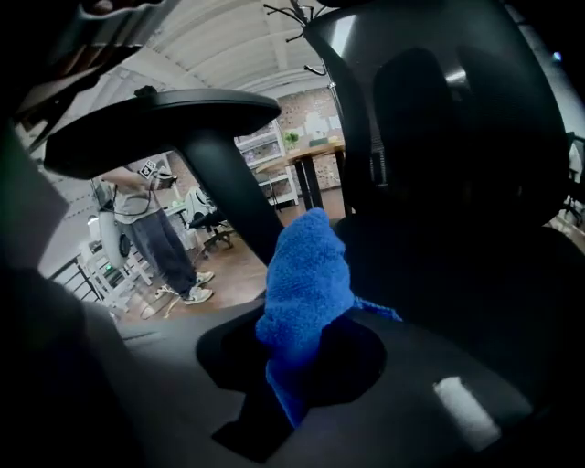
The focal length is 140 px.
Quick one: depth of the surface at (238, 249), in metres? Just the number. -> 1.553
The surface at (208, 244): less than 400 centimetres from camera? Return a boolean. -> True
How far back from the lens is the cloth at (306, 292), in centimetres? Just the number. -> 7.9
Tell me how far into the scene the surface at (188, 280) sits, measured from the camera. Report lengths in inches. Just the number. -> 38.3
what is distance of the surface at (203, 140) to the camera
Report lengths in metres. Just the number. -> 0.115
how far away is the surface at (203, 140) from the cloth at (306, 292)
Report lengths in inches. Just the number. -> 6.8
